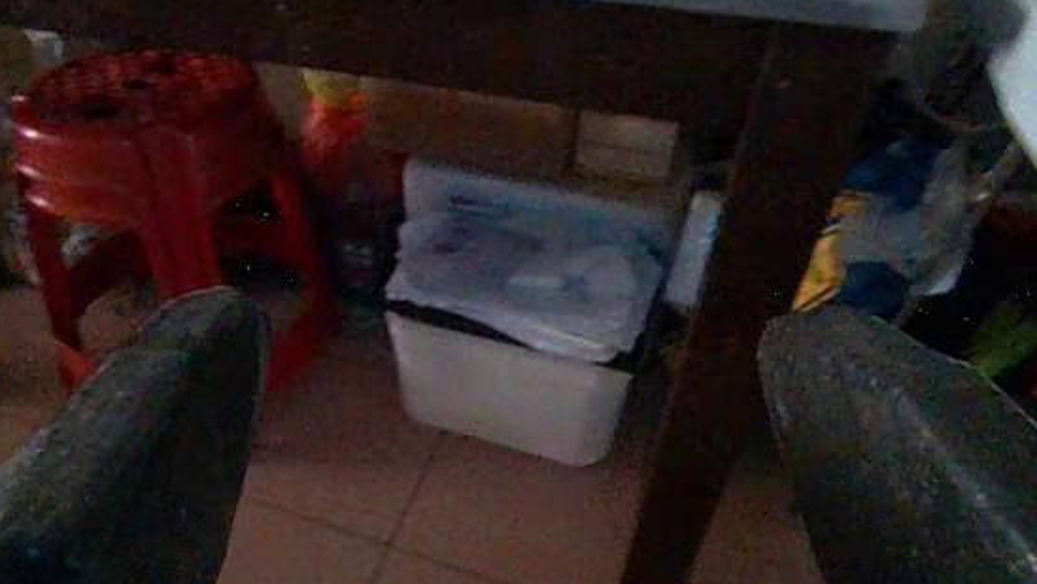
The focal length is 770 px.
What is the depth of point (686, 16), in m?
0.431
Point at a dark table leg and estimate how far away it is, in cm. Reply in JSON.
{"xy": [796, 154], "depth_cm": 45.8}
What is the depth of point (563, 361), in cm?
88.2
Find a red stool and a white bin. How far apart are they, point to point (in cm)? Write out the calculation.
Red stool: at (140, 144), depth ≈ 82.7 cm
White bin: at (522, 399), depth ≈ 95.8 cm
Gap across the image ≈ 51.9 cm
Depth gap = 95.8 − 82.7 = 13.1 cm
Total distance = √(gap across the image² + depth gap²) = √(51.9² + 13.1²) = 53.5 cm
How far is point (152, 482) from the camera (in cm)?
6.6
